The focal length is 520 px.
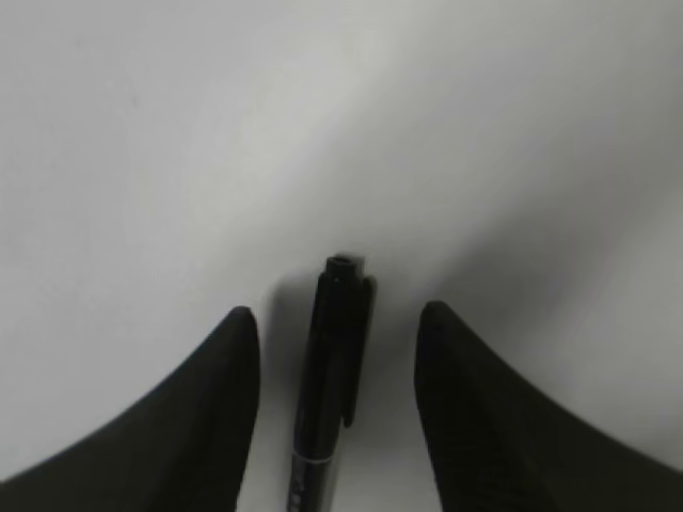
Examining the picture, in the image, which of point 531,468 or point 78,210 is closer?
point 531,468

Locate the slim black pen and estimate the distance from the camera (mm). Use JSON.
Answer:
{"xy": [330, 374], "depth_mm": 129}

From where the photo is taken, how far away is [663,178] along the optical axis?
4.84 inches

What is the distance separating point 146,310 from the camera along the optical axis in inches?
5.48

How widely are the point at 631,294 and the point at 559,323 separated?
0.059 ft

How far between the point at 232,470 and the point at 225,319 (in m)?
0.029

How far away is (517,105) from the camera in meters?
0.123

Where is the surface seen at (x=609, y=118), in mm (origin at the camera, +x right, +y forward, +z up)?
(61, 122, 27)

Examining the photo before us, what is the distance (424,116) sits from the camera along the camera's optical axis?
126mm

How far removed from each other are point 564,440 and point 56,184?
0.428ft

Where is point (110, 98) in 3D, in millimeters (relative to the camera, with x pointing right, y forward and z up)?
(-59, 132, 35)

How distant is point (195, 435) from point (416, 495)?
0.088 m

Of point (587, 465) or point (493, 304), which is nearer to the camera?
point (587, 465)

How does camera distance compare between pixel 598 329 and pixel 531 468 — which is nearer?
pixel 531 468

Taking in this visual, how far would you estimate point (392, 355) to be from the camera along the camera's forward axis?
0.137 m

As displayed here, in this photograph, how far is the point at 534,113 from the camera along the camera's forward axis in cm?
12.3

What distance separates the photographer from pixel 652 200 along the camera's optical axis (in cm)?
12.4

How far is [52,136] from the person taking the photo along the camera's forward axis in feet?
0.445
